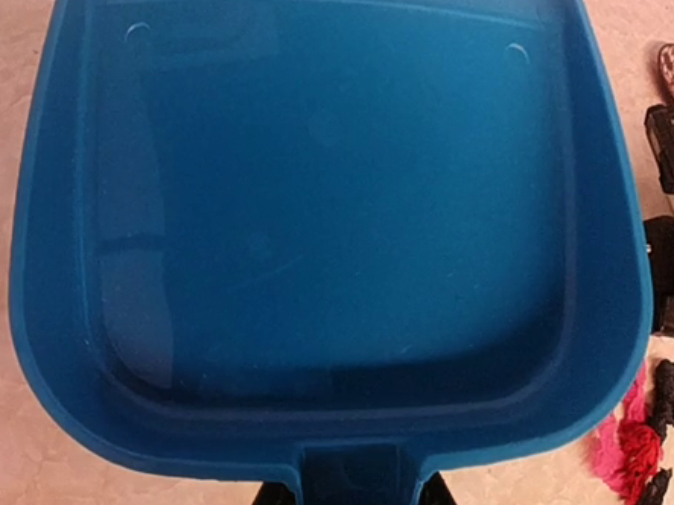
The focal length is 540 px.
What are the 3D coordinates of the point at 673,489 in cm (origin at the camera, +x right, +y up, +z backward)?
(27.9, -20.3, -36.0)

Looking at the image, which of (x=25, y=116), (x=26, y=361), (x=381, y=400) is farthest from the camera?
(x=25, y=116)

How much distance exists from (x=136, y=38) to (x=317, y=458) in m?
0.09

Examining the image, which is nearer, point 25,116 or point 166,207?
point 166,207

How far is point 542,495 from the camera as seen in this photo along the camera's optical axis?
33.1 cm

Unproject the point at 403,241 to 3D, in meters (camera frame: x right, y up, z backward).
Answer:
(0.013, 0.002, -0.108)

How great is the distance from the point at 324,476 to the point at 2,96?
1.218ft

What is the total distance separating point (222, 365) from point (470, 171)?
0.07 meters

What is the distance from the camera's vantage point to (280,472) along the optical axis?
73 mm

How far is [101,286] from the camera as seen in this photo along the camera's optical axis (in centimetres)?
10.0

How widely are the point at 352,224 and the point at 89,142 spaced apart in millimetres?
57

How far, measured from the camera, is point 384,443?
80 mm

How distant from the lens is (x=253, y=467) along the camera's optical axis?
0.07 metres

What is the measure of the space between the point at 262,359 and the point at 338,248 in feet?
0.09

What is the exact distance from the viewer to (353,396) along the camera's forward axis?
10.1 centimetres

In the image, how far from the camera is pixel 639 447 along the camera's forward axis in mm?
346

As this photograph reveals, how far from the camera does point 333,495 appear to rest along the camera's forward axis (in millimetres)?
76

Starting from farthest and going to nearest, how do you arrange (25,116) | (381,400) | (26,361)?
(25,116) → (381,400) → (26,361)

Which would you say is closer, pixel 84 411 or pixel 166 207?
pixel 84 411

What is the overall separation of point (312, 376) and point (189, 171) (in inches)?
1.87

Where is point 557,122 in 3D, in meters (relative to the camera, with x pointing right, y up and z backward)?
(0.051, 0.030, -0.114)

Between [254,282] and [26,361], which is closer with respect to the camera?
[26,361]

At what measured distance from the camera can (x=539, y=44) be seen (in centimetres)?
11.7
